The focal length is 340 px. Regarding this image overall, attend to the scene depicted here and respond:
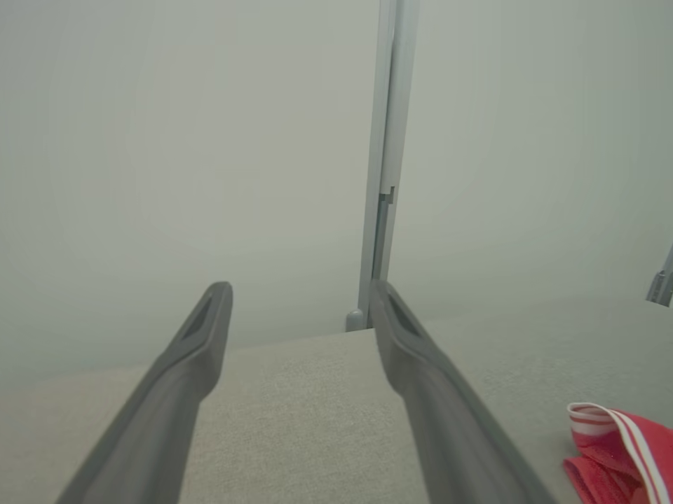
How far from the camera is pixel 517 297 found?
927 millimetres

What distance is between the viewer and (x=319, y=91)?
23.29 inches

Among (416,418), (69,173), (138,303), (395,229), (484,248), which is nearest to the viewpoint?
(416,418)

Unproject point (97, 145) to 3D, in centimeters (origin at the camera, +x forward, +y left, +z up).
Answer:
(48.4, 35.7, 16.1)

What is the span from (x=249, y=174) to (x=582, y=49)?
29.38 inches

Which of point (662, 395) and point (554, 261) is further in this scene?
point (554, 261)

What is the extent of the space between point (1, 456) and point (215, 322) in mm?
310

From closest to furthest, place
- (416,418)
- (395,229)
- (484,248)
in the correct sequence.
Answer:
(416,418)
(395,229)
(484,248)

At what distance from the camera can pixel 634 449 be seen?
220mm

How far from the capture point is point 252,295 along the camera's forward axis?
65.1 cm

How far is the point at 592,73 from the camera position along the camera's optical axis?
0.785 m

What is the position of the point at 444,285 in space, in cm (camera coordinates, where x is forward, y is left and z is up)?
(83.4, -25.4, -8.1)

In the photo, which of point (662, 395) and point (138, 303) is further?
point (138, 303)

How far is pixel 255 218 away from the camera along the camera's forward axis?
612 mm

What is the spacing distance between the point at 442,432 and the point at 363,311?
689mm

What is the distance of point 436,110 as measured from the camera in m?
0.692

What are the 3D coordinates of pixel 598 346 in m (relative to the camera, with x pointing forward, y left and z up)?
(0.443, -0.328, -0.119)

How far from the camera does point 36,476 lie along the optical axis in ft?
0.710

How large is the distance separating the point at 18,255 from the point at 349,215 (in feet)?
1.841

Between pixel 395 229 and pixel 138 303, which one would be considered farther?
pixel 395 229

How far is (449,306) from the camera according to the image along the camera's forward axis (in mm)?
859

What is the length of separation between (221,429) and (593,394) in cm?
35.7

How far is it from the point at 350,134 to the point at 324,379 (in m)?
0.452
